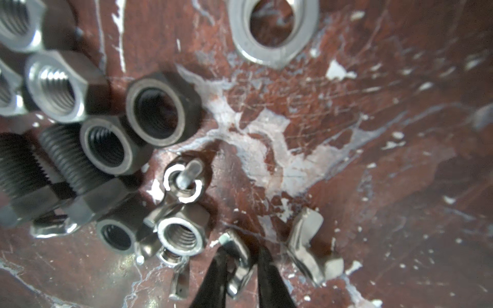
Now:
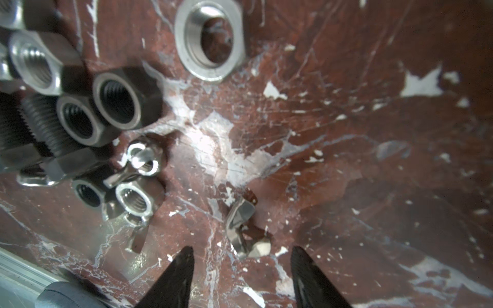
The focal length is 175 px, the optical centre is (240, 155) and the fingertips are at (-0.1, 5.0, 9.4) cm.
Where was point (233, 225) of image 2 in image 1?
[299, 244]
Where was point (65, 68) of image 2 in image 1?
[89, 88]
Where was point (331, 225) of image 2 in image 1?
[417, 224]
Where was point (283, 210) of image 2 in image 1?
[355, 214]
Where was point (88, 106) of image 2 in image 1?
[119, 125]
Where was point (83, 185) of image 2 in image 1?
[109, 226]
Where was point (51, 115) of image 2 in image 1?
[74, 145]
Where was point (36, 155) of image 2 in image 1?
[53, 198]
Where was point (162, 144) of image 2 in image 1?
[203, 160]
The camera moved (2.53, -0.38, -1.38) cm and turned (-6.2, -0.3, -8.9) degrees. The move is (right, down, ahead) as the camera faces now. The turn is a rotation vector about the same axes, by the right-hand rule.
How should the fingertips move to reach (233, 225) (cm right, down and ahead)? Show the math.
Same point in image 1: (299, 244)
Lens distortion: small
With the camera's turn undone = (299, 244) rotated by (6.2, 0.3, 8.9) degrees = (285, 229)
Parallax in x = 285 − 233 = 52 px
Pixels from centre = 285 − 240 = 45 px
Depth = (focal length × move right − pixels from centre × move ahead) / parallax = (175 × 2.53 − 45 × (-1.38)) / 52 = (442.75 − (-62.1)) / 52 = 504.85 / 52 = 9.7 cm
Right of the camera ≈ -0.4 cm
Down from the camera ≈ 3.6 cm
From the fingertips = (right, down, depth) − fingertips = (-0.4, 3.6, 9.7) − (-0.1, 5.0, 9.4) = (-0.3, -1.4, 0.3) cm
Between the fingers? maybe
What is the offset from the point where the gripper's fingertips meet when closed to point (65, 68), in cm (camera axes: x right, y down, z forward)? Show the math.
Same point in image 1: (89, 88)
Lens distortion: small
With the camera's turn undone = (89, 88) rotated by (6.2, 0.3, 8.9) degrees = (96, 41)
Parallax in x = 96 − 65 = 31 px
Pixels from centre = 96 − 240 = -144 px
Depth = (focal length × move right − pixels from centre × move ahead) / parallax = (175 × 2.53 − (-144) × (-1.38)) / 31 = (442.75 − 198.72) / 31 = 244.03 / 31 = 7.9 cm
Right of the camera ≈ -7.9 cm
Down from the camera ≈ -3.7 cm
From the fingertips = (right, down, depth) − fingertips = (-7.9, -3.7, 7.9) − (-0.1, 5.0, 9.4) = (-7.8, -8.7, -1.5) cm
Between the fingers? no
